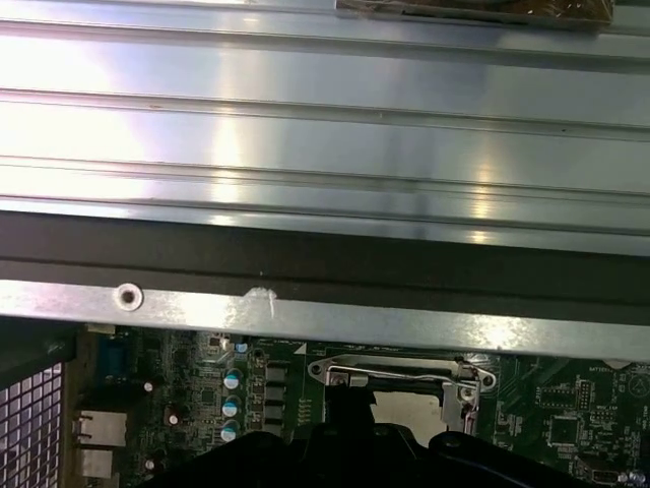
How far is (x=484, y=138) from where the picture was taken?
9.59 inches

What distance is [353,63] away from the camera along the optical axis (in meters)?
0.242

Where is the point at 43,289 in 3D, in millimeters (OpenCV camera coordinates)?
(-50, 7, 71)

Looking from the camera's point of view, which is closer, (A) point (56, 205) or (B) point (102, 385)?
(B) point (102, 385)

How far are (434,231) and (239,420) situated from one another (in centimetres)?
15.9

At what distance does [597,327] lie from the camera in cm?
7.0

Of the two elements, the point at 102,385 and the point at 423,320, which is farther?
the point at 102,385

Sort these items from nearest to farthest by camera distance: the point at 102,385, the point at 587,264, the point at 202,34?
the point at 587,264, the point at 102,385, the point at 202,34

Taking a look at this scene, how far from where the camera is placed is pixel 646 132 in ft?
0.798

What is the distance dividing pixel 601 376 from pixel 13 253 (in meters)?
0.270

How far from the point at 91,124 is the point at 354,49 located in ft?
0.540

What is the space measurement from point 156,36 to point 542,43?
0.760 ft

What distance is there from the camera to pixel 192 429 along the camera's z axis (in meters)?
0.225

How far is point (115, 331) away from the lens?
22.0cm

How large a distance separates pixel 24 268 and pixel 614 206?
29.0 centimetres

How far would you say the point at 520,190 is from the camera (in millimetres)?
245

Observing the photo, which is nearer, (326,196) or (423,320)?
(423,320)

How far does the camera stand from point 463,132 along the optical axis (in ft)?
0.799

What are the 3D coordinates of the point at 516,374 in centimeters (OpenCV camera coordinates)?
(10.7, 7.0, 22.3)

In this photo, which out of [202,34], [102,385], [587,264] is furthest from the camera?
[202,34]

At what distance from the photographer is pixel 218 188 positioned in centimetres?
24.4

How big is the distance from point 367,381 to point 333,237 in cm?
16.5

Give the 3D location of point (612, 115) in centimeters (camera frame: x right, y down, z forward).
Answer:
(17.5, -8.1, 24.2)
